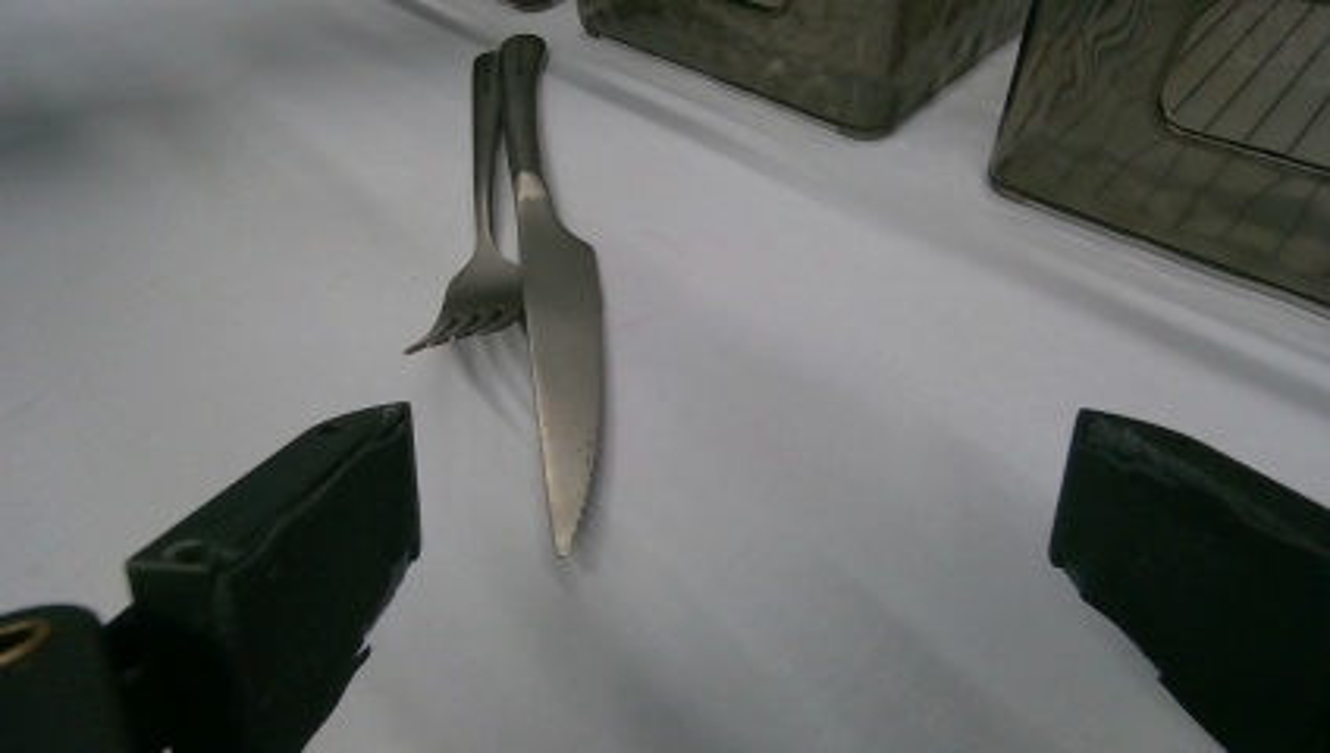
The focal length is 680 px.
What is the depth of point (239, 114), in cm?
27.7
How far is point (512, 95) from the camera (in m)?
0.24
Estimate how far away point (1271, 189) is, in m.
0.15
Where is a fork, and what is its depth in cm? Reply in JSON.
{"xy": [481, 299], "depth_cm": 18.5}
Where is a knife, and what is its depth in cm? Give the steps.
Pixel: (559, 277)
Edges: (526, 296), (601, 288)
Apparent span = sqrt((601 - 526)^2 + (296 - 288)^2) = 75 px
Actual span ≈ 2.0 cm
Distance from the camera = focal length * actual span / apparent span = 680 * 2.0 / 75 = 18.1 cm
